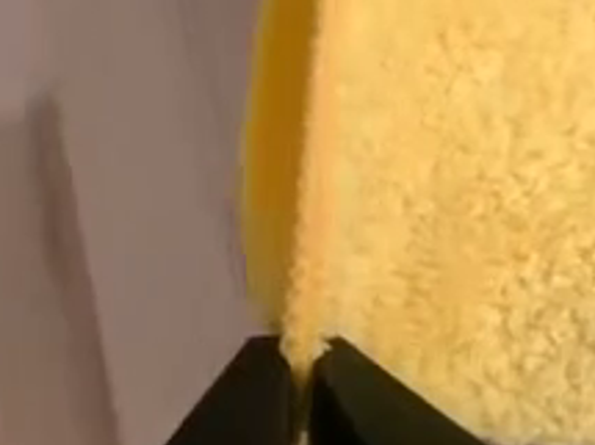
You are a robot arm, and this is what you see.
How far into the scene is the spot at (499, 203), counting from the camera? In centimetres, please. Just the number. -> 15.6
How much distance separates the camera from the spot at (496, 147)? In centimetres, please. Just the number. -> 15.8
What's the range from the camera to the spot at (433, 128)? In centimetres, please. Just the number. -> 15.8
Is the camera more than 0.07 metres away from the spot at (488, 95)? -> Yes.
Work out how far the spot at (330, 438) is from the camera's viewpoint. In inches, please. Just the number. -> 3.4
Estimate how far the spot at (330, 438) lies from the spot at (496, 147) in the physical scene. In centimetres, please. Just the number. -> 8.4
